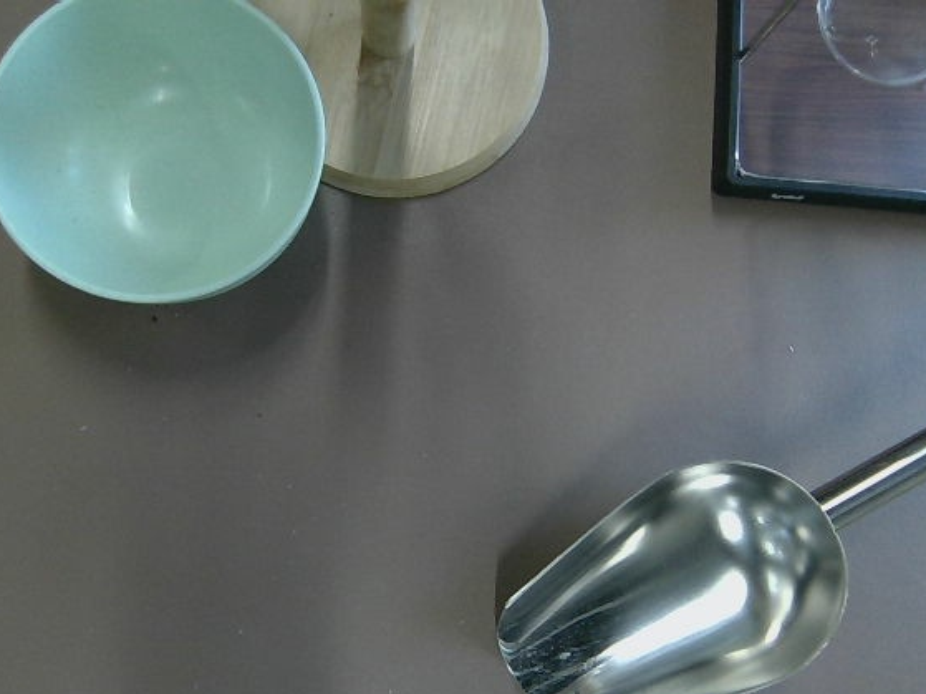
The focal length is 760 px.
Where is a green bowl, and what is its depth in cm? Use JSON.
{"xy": [149, 143], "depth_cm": 39.8}
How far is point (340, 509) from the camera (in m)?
0.38
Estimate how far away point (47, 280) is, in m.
0.39
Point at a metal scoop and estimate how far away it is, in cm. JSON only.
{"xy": [680, 595], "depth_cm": 35.8}
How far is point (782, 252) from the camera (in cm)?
40.8
